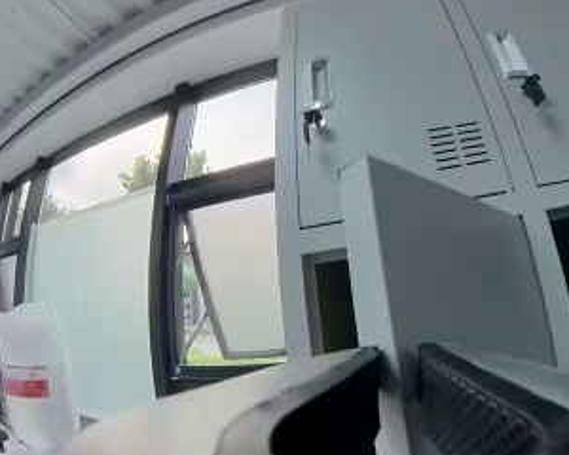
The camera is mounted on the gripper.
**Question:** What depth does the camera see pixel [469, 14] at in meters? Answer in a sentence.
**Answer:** It's roughly 0.320 m from the lens.

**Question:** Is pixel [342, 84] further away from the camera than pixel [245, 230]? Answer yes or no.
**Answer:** No.

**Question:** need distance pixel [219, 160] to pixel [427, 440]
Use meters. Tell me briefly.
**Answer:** Best guess: 1.485 m.

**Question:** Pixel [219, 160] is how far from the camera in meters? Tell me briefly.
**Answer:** Roughly 1.467 m.

